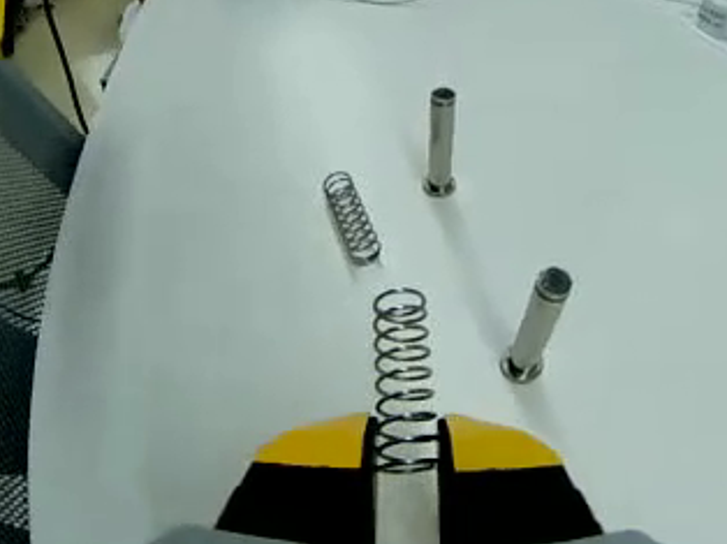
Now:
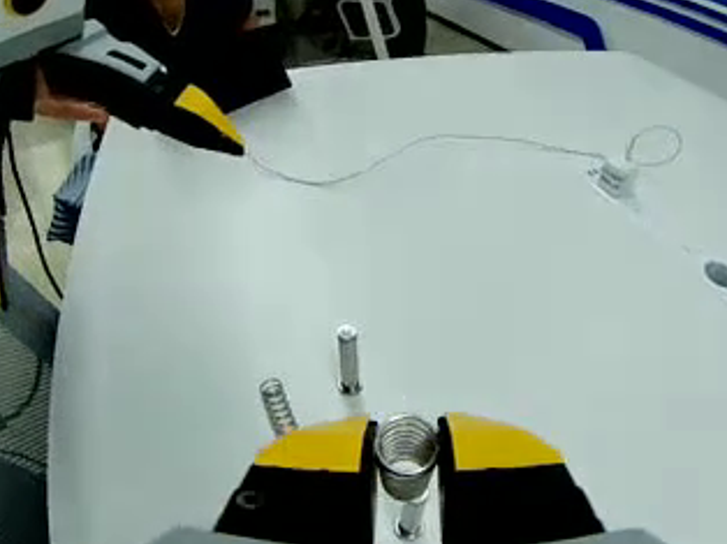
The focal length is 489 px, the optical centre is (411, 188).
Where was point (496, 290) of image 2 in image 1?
[603, 100]
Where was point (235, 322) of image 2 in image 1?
[293, 125]
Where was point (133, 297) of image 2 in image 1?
[172, 112]
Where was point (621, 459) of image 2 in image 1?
out of view
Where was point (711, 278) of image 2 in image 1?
out of view
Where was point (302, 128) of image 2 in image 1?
out of view
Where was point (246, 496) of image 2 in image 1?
on the gripper
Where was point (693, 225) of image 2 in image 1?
out of view
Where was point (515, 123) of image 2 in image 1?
out of view
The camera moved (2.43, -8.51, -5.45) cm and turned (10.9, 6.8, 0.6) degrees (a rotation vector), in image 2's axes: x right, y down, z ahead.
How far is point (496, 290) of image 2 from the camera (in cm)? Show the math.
Match in image 1: (603, 100)
Lens distortion: too large to triangulate
Depth ≈ 39.7 cm
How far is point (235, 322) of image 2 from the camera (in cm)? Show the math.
Match in image 1: (293, 125)
Lens distortion: too large to triangulate
Depth ≈ 34.7 cm
